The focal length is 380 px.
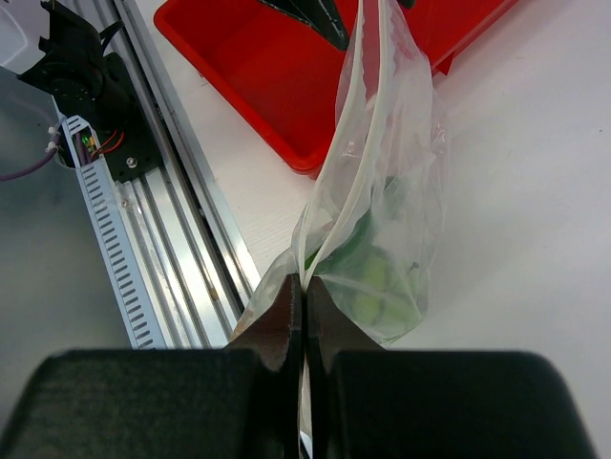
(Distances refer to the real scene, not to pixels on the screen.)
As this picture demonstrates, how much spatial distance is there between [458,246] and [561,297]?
11.1cm

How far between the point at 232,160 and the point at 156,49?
0.736 ft

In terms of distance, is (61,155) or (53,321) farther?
(61,155)

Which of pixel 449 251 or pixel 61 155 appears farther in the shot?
pixel 61 155

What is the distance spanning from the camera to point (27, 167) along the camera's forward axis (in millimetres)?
522

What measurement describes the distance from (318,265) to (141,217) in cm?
39.8

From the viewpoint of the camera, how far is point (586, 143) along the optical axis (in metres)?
0.41

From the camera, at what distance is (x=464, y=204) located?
0.41 m

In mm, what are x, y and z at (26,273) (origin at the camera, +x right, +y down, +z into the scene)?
(-370, 53, 482)

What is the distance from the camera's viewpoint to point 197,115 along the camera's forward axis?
0.50 m

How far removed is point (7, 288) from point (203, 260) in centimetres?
27.3

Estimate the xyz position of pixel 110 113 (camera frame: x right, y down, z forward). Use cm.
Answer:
(-25.2, -15.2, 46.8)

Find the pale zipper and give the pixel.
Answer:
[368,157]

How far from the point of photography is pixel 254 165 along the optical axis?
18.32 inches

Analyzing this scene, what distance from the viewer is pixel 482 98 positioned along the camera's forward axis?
0.44 metres

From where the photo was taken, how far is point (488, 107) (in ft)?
1.43

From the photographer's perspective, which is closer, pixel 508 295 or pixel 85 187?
pixel 508 295

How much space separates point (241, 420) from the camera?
3.2 centimetres

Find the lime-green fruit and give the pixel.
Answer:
[375,280]
